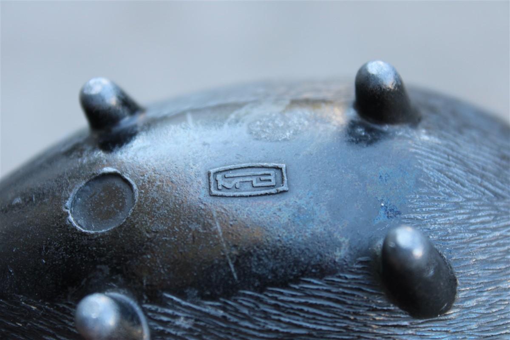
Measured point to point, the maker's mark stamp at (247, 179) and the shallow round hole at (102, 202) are 2.3 centimetres apart.
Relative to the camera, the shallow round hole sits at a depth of 14.0 centimetres.
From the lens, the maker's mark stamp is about 13.8 centimetres away.
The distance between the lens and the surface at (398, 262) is 12.7 centimetres.
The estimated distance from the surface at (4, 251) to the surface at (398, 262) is 6.2 centimetres.
